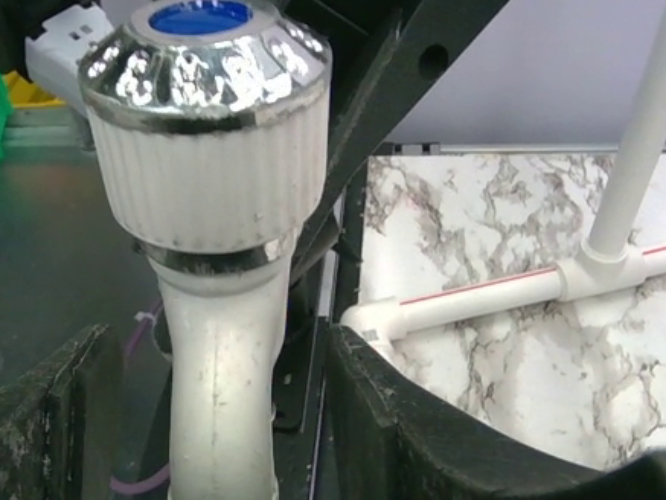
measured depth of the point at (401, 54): 176 millimetres
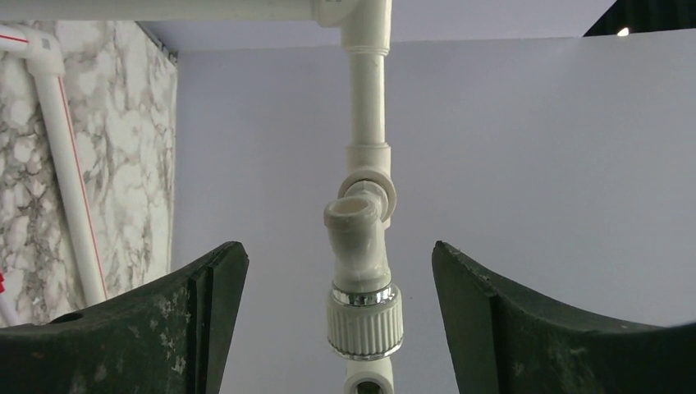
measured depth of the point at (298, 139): 774 millimetres
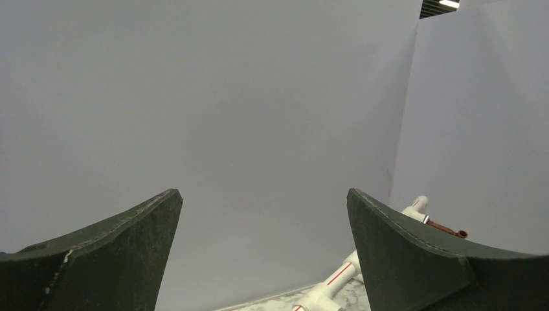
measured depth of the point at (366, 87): 875 millimetres
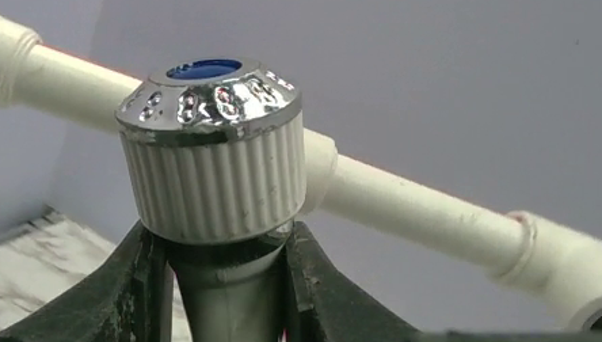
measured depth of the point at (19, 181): 794 millimetres
